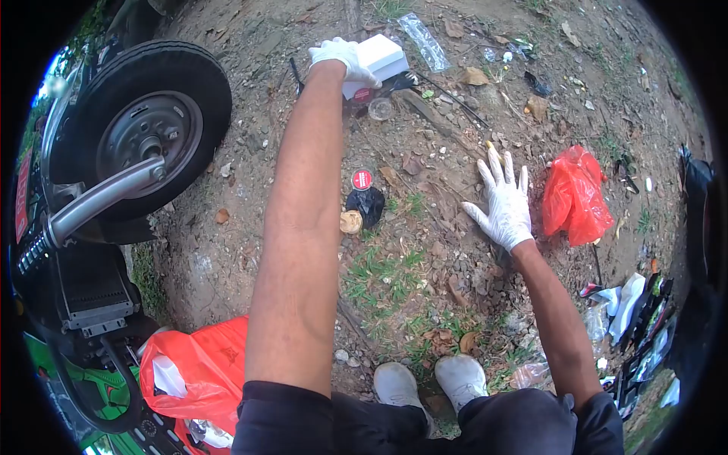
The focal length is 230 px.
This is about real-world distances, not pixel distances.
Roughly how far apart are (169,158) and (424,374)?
0.882 meters

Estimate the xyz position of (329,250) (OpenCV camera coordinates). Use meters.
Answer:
(-0.034, 0.015, 0.210)

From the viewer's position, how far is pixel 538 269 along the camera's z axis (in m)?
0.321

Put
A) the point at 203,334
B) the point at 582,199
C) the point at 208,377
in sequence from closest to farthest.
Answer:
the point at 582,199
the point at 208,377
the point at 203,334

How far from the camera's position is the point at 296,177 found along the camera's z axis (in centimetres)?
19.8

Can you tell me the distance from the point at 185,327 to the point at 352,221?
1150mm

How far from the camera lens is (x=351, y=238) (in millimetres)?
512

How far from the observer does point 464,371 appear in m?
0.459

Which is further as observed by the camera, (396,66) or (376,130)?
(376,130)

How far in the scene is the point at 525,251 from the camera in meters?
0.356

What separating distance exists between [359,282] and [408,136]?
0.335 metres

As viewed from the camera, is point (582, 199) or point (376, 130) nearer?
point (582, 199)

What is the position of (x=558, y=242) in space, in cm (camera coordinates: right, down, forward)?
(44.1, 1.9, 40.3)

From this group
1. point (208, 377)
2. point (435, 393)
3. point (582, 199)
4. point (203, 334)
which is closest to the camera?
point (582, 199)

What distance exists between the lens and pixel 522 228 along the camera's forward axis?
1.255ft

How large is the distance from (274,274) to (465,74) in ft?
1.700

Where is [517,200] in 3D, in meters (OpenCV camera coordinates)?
(0.297, -0.066, 0.390)

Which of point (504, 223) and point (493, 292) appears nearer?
point (504, 223)

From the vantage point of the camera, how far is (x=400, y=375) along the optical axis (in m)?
0.508

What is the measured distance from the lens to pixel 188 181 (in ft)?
1.896

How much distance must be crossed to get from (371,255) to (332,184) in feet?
0.943

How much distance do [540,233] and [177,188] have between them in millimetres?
1025

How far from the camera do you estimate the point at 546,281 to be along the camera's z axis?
0.977 feet
